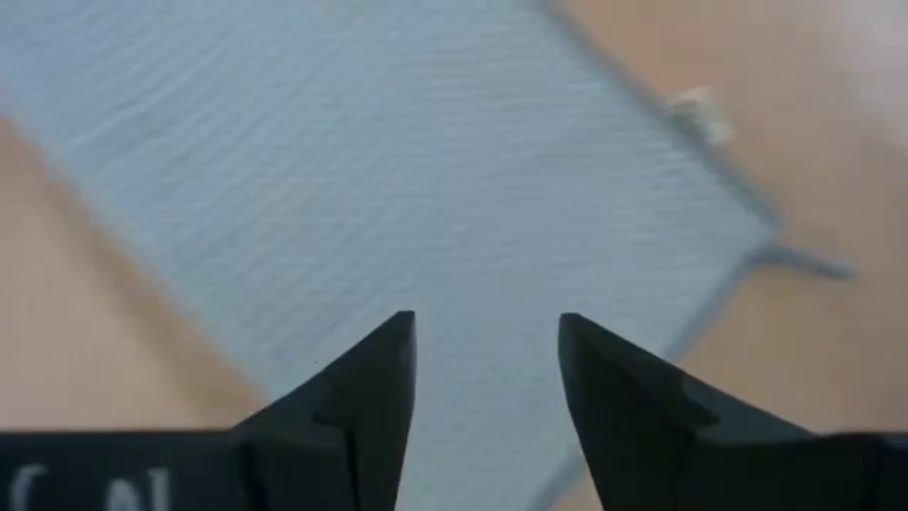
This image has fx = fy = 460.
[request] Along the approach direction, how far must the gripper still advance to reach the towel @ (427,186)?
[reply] 7.9 centimeters or so.
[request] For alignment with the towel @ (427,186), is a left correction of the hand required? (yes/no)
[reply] Yes.
